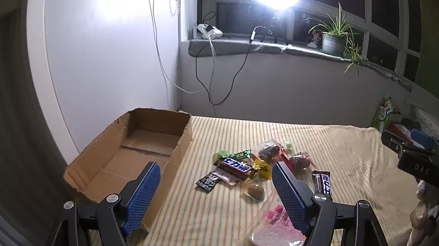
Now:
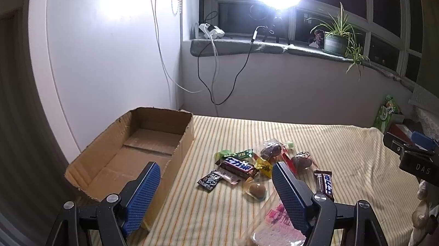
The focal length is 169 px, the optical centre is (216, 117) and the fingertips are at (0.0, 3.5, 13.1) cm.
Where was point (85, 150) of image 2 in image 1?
[83, 152]
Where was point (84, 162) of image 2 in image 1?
[82, 163]
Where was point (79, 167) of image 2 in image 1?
[77, 168]
